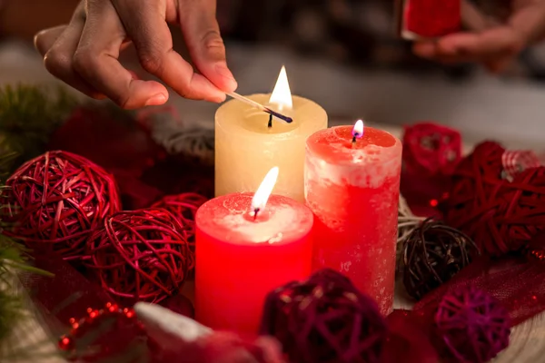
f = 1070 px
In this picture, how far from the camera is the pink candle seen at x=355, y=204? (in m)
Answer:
0.649 metres
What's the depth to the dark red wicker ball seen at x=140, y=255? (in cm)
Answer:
65.2 centimetres
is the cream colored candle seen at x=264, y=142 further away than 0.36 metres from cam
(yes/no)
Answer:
yes
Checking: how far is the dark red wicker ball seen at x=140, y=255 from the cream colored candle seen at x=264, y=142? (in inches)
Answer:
4.4 inches
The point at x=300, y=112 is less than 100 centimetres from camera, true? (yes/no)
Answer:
yes
